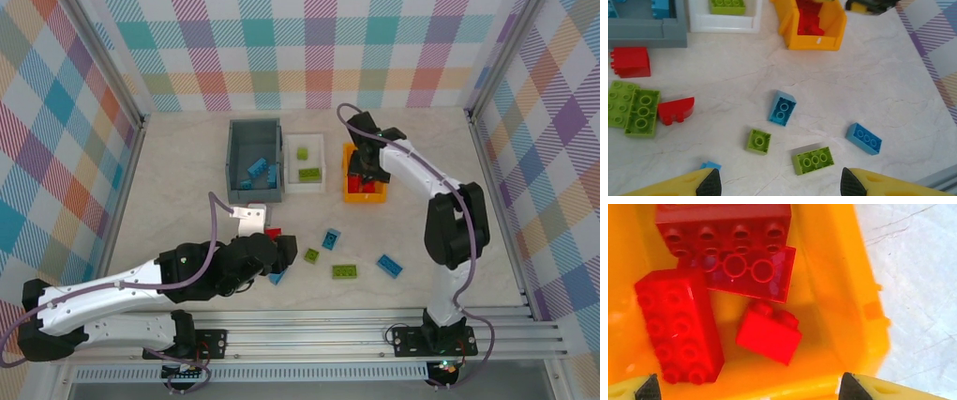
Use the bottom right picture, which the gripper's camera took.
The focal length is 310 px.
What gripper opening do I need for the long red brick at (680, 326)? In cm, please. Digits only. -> 3.6
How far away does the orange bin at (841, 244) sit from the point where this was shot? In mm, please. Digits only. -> 119
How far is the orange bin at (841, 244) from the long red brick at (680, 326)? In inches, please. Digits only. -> 3.5
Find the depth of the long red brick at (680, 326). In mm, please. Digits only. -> 158
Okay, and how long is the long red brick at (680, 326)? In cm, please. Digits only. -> 6.4
